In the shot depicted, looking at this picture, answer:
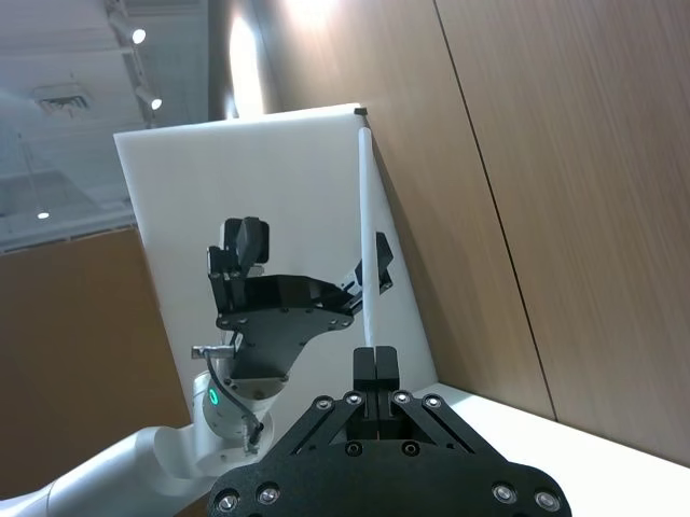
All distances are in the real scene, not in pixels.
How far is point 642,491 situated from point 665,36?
475 mm

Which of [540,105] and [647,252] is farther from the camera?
[540,105]

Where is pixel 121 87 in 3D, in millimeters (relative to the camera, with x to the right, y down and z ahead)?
(-1720, -1304, 3197)

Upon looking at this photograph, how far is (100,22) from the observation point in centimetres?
274.0

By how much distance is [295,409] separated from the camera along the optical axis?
867 mm

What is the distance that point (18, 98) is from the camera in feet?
10.324

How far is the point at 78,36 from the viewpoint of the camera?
2757mm

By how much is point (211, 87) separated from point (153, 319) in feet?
10.805

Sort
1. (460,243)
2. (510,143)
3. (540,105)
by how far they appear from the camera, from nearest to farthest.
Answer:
(540,105) < (510,143) < (460,243)

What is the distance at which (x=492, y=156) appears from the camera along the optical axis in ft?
2.116

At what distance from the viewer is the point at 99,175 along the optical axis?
11.159 ft

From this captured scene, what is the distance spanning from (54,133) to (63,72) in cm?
58.9

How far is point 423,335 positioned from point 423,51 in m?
0.599

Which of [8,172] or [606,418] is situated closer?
[606,418]

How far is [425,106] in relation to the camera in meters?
0.769

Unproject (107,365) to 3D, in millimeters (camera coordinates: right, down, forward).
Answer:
(-443, 198, 776)

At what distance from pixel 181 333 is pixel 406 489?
2.619 ft

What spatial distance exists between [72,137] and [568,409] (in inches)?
152.85

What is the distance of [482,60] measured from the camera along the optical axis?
2.010ft

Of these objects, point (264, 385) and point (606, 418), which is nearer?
point (264, 385)

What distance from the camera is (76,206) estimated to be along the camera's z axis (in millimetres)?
3346

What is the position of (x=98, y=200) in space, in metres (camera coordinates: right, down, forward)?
(-2.007, -0.467, 3.396)

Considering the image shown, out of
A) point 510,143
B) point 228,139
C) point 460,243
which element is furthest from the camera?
point 228,139
